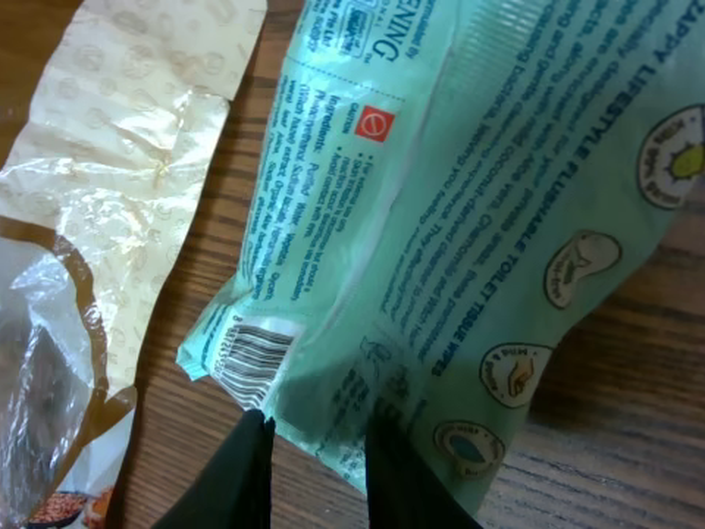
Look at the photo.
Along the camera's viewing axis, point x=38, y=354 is 5.2 in out.
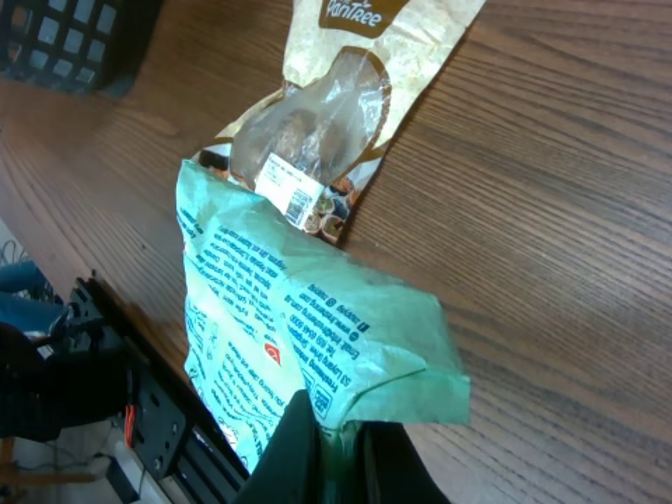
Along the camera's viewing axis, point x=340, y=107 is 12.5 in out.
